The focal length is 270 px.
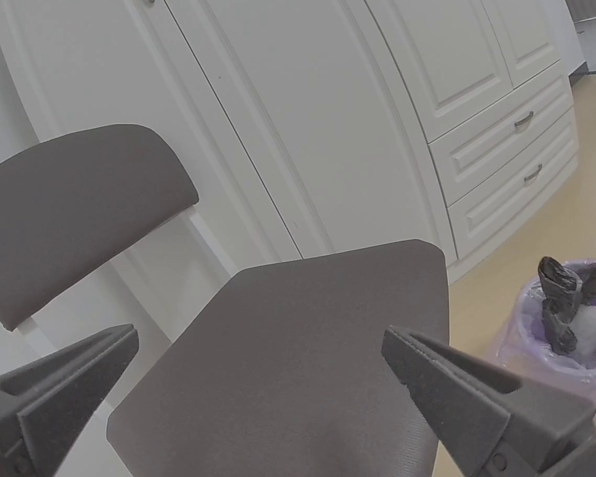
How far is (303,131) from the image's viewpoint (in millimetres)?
538

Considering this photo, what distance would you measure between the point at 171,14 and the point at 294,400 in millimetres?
658

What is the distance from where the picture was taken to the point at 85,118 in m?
0.416

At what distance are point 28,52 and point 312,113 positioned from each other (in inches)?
26.06

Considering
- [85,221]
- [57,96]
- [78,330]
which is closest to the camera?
[85,221]

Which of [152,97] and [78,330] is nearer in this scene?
[152,97]

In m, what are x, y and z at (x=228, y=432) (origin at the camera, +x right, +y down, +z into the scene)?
(-0.057, 0.182, 0.222)

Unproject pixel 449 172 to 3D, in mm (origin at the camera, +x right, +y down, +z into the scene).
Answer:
(399, -160, 657)

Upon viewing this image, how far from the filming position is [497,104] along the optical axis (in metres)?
0.630

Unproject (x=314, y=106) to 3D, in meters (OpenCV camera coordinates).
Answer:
(0.039, -0.272, 0.525)

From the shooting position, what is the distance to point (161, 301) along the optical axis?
0.593 metres

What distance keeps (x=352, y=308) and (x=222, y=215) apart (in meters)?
0.360

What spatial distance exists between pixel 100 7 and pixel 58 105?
23.1 centimetres

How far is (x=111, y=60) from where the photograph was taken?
0.390 meters

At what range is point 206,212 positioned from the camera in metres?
0.548

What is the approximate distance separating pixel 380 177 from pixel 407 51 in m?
0.308

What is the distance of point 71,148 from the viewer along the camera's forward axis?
0.309 meters

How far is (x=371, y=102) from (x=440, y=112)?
0.201 meters

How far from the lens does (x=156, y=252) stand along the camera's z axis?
55.0 cm

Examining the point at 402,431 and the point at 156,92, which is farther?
the point at 156,92

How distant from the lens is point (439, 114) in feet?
1.964

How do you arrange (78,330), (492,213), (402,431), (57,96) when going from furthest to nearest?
(492,213), (78,330), (57,96), (402,431)

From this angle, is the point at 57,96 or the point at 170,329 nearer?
the point at 57,96
